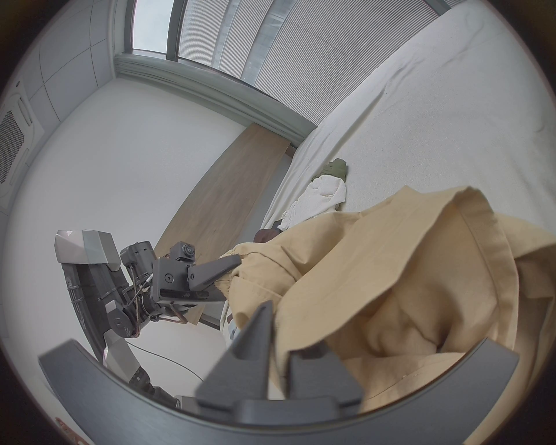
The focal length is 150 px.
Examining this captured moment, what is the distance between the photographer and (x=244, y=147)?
1.063 metres

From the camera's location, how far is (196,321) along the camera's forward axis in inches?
25.28

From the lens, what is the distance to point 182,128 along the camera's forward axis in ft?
3.169

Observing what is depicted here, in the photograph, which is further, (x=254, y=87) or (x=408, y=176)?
(x=254, y=87)

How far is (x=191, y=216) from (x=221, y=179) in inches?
12.11

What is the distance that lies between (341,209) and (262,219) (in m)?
0.702

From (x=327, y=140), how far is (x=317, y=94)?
66.4cm

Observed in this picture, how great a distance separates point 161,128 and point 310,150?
1171 mm

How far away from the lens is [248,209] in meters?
0.929

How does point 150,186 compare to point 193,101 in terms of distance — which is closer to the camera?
point 150,186

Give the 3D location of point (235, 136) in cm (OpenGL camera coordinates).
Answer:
(-36.2, 74.7, -115.8)

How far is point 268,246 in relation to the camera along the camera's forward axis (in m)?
0.149

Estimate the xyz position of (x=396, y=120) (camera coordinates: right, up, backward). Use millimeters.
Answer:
(264, 228, -236)

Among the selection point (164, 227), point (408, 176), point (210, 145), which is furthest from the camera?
point (210, 145)

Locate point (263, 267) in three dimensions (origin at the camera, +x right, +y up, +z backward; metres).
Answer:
(-0.012, -0.039, -0.128)

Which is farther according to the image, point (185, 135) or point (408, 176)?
point (185, 135)

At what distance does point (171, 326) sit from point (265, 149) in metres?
1.339

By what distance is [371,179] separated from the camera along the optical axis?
0.250 meters

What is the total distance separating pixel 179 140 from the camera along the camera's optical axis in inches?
36.64

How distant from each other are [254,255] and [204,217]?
0.792 metres

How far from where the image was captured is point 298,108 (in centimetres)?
104.0

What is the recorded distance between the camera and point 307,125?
1058 millimetres

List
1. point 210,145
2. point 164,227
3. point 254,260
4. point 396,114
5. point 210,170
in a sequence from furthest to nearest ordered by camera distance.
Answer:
point 210,145 > point 210,170 > point 164,227 > point 396,114 > point 254,260
